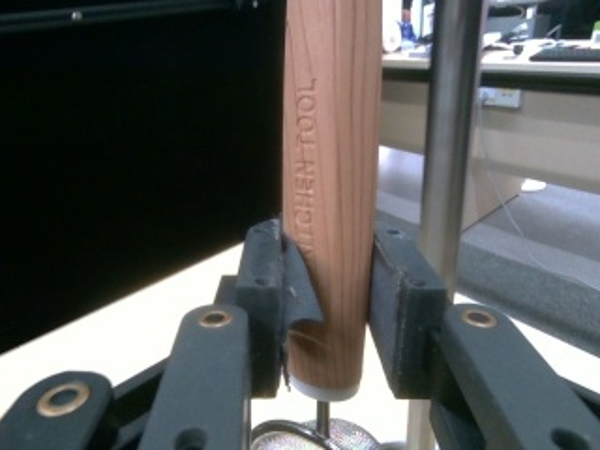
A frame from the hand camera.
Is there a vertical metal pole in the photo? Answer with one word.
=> Yes
Tell me which of the handle at [332, 188] and the pole at [452, 141] sits nearer to the lens.
=> handle
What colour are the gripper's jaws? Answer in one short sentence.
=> The gripper's jaws are black.
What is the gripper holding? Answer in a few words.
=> A wooden kitchen tool handle
